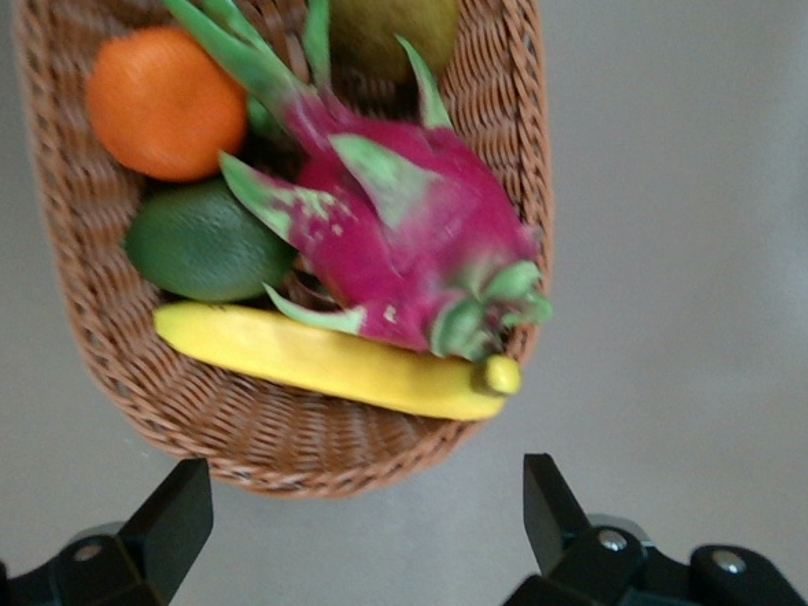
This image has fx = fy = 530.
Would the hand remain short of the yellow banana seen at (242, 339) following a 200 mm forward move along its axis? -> Nope.
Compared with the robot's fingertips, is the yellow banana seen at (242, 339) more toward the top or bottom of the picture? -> Top.
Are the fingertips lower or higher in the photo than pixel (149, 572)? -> Higher.
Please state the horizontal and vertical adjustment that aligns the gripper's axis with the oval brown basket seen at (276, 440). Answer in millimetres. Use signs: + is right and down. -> [-58, 45]
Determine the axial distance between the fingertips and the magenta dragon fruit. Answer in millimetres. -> 58
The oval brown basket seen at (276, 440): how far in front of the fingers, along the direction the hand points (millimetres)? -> 126
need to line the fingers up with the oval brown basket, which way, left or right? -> left
